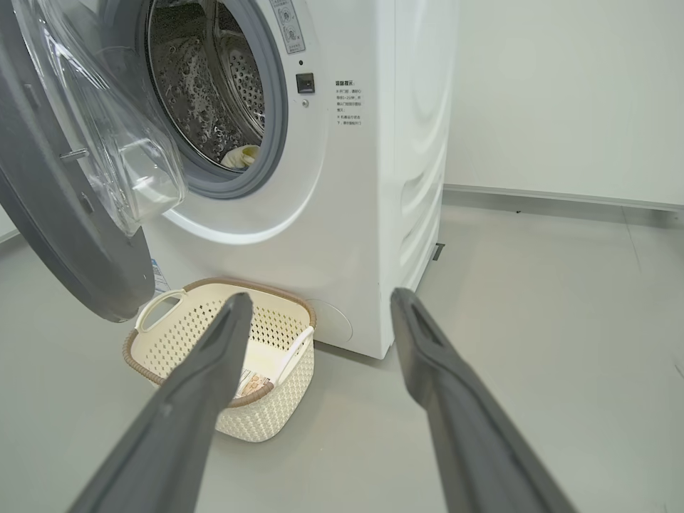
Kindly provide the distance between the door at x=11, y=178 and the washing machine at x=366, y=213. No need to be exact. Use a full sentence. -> Measured in 3D, the distance from the door at x=11, y=178 to the washing machine at x=366, y=213 is 35 cm.
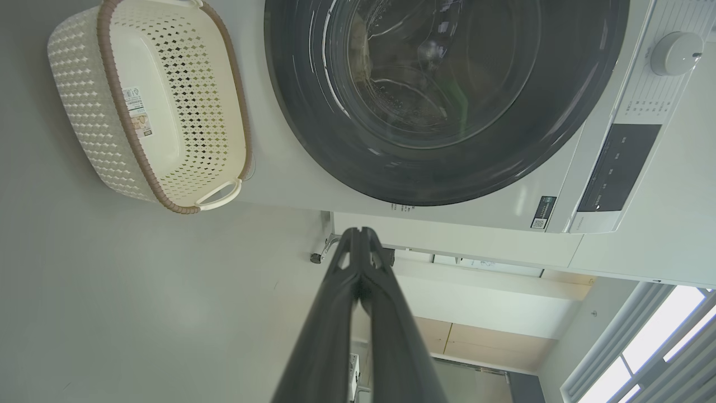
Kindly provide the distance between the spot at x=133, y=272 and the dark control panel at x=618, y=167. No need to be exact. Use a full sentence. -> Measured in 3D, the distance from the spot at x=133, y=272 to the dark control panel at x=618, y=167 is 81 cm.
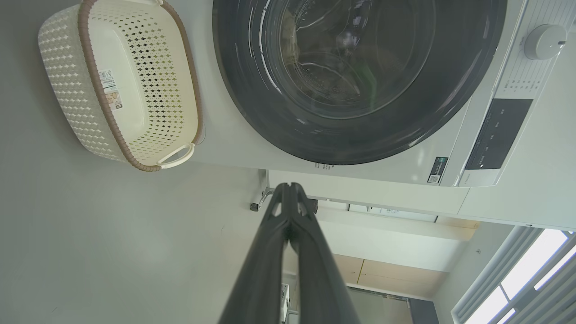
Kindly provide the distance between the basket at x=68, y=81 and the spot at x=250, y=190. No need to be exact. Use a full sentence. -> Measured in 3D, the distance from the basket at x=68, y=81 to the spot at x=250, y=190 is 110 cm.
